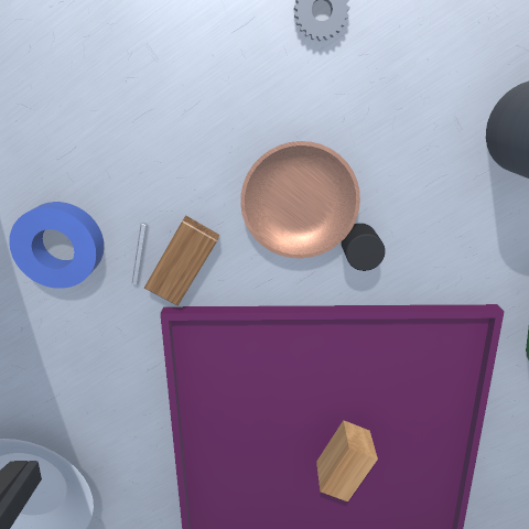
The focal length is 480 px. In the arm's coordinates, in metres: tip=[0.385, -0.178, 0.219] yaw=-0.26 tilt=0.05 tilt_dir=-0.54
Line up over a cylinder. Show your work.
Cylinder: pixel (363, 247)
Where the gripper would land: (275, 185)
Error right in the image ~ 0.065 m
Error up in the image ~ -0.040 m
Image right, in the arm's axes = (cos(yaw), sin(yaw)) = (cos(-0.26), sin(-0.26)) = (0.966, -0.257)
Image up, in the arm's axes = (-sin(yaw), cos(yaw)) = (0.257, 0.966)
Move = error right * image right + error up * image up = 0.065 * (0.966, -0.257) + (-0.040) * (0.257, 0.966) = (0.053, -0.055) m
Target = tip + move = (0.385, -0.178) + (0.053, -0.055) = (0.438, -0.233) m
Distance to move = sqrt(0.053**2 + (-0.055)**2) = 0.076 m
Lined up already (within 0.02 m)? 0.076 >= 0.02, so no
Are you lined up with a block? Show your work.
Block: pixel (182, 260)
Where the gripper would land: (275, 185)
Error right in the image ~ -0.072 m
Error up in the image ~ -0.056 m
Image right, in the arm's axes = (cos(yaw), sin(yaw)) = (cos(-0.26), sin(-0.26)) = (0.966, -0.257)
Image up, in the arm's axes = (-sin(yaw), cos(yaw)) = (0.257, 0.966)
Move = error right * image right + error up * image up = -0.072 * (0.966, -0.257) + (-0.056) * (0.257, 0.966) = (-0.084, -0.036) m
Target = tip + move = (0.385, -0.178) + (-0.084, -0.036) = (0.301, -0.214) m
Distance to move = sqrt((-0.084)**2 + (-0.036)**2) = 0.091 m
Lined up (within 0.02 m)? 0.091 >= 0.02, so no
